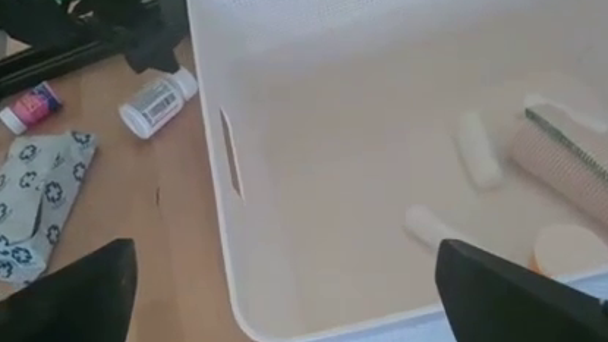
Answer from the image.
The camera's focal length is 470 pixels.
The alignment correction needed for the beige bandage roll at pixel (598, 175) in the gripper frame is 27.8 centimetres right and 7.4 centimetres down.
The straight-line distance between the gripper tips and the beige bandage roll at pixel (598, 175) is 39.0 centimetres.
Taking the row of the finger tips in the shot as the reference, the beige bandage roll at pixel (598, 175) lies above it.
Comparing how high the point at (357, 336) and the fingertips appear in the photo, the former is lower.
